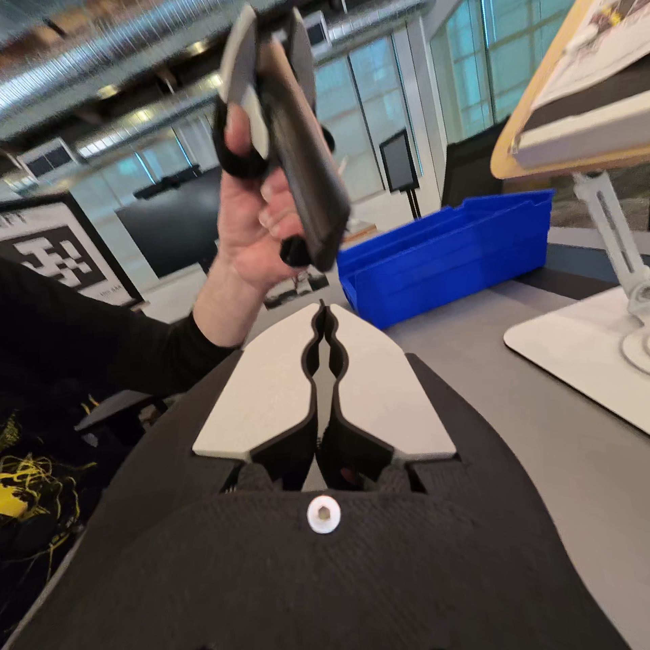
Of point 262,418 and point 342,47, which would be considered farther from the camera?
point 342,47

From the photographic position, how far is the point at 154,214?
137.47 inches

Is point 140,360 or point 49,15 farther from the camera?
point 49,15

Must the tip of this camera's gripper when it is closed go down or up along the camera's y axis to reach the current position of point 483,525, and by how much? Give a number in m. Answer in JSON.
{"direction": "down", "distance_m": 0.044}

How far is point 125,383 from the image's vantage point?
1.268 feet

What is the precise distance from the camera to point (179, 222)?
3.548 m

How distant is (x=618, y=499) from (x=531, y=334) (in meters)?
0.166

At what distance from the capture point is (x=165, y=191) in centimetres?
341.2

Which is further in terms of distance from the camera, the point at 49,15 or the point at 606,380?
the point at 49,15

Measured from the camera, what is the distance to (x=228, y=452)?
0.063m

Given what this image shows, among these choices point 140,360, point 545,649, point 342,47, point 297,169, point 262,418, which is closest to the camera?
point 545,649

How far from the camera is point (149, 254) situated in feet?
11.990

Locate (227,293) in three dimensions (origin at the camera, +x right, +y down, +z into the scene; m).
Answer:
(-0.108, -0.035, 0.304)

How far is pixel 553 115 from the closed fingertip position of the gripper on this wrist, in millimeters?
246

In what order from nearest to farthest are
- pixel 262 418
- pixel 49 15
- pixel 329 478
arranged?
pixel 262 418 → pixel 329 478 → pixel 49 15

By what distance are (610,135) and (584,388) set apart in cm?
16.7

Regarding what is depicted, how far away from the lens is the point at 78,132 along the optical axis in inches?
148.54

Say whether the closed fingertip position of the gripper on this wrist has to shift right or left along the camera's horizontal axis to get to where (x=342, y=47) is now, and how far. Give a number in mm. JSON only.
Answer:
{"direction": "right", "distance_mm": 230}

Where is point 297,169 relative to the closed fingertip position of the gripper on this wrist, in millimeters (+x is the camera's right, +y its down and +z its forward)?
(-15, -75, 2)

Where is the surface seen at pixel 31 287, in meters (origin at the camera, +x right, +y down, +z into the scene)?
(-0.363, -0.046, 0.338)

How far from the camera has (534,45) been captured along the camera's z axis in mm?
4056

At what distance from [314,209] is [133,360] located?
14.74 inches

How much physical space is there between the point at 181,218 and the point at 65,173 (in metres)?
1.928

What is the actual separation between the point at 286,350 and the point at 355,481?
0.167 m

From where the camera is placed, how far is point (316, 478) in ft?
0.750

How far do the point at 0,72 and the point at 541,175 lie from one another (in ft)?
13.760

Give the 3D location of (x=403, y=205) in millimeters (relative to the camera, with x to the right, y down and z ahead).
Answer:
(1435, -2181, 4970)
